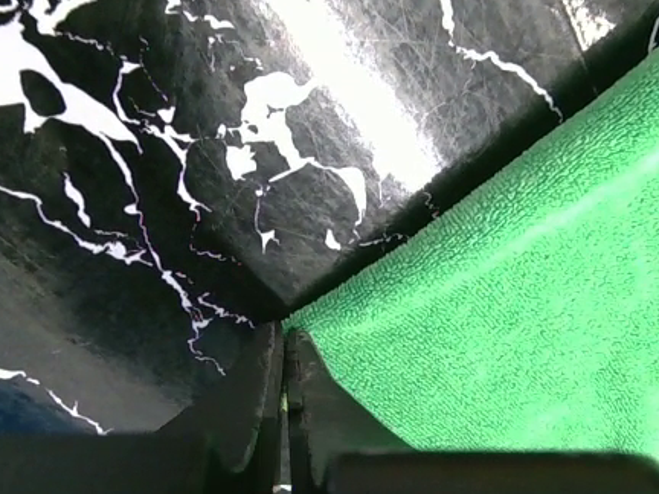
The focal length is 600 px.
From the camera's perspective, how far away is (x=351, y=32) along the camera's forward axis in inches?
4.88

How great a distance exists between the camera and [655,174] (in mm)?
149

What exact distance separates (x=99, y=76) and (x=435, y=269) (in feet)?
0.280

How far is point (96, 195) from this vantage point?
12.4 cm

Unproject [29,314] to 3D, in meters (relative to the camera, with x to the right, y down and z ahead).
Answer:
(-0.069, 0.016, 0.132)

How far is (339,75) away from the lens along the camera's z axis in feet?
0.418

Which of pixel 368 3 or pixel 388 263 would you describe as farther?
pixel 388 263

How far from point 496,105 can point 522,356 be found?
7.1cm

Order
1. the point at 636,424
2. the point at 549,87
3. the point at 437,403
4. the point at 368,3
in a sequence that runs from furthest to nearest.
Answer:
the point at 636,424 → the point at 437,403 → the point at 549,87 → the point at 368,3

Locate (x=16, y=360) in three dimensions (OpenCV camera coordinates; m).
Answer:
(-0.075, 0.027, 0.136)

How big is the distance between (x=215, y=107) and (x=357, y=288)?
55mm

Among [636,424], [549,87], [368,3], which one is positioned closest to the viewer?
[368,3]

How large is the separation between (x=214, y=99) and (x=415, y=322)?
0.074 meters

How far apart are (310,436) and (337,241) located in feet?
0.238

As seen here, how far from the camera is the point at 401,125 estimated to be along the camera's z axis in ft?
0.449

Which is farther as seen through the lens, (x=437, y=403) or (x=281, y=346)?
(x=437, y=403)

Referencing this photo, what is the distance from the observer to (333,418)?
8.7cm

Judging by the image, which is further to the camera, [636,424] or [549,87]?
[636,424]

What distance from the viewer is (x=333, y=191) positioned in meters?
0.139

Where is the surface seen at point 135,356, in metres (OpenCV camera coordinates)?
(-0.048, 0.027, 0.145)

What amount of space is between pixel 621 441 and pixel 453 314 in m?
0.089

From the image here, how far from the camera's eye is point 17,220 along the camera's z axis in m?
0.122

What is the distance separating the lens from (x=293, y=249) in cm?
14.4
